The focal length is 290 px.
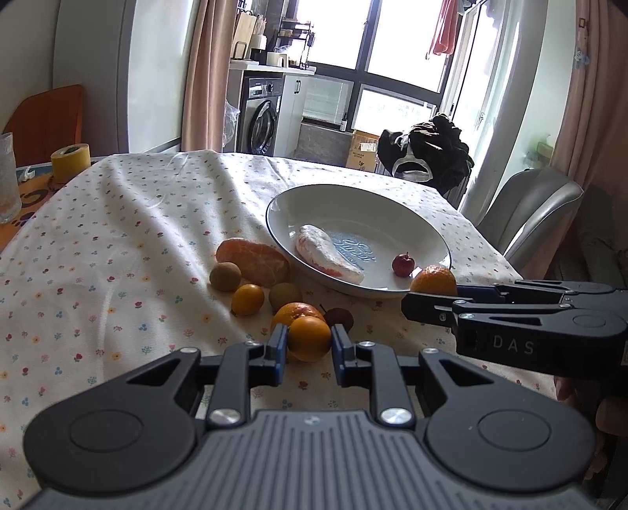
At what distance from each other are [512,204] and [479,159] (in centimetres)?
29.7

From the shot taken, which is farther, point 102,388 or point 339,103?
point 339,103

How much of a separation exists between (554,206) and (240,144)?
162.2 centimetres

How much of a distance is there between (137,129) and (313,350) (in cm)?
104.0

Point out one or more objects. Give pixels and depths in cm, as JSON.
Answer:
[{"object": "peeled orange", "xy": [253, 261], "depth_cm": 26.5}, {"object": "spotty tablecloth", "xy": [137, 220], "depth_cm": 29.1}, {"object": "small round orange fruit", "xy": [309, 338], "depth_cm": 13.8}]

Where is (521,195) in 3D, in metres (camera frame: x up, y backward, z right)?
(0.284, -0.988, 0.900)

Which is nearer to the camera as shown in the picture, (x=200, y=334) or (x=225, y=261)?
(x=200, y=334)

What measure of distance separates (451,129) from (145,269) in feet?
4.243

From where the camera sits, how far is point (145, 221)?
0.289 m

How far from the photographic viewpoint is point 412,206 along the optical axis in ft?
1.545

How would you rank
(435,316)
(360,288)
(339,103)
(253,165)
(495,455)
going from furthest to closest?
(339,103) → (253,165) → (360,288) → (435,316) → (495,455)

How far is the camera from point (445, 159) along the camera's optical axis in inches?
43.04

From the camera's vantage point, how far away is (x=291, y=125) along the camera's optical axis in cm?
239.7

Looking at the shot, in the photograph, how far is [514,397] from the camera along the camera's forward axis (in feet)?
0.180

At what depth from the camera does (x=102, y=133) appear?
76.4 centimetres

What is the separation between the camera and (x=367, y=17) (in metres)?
1.964

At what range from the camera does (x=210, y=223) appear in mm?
322

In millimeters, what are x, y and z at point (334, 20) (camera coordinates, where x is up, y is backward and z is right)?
(2319, -2086, 230)
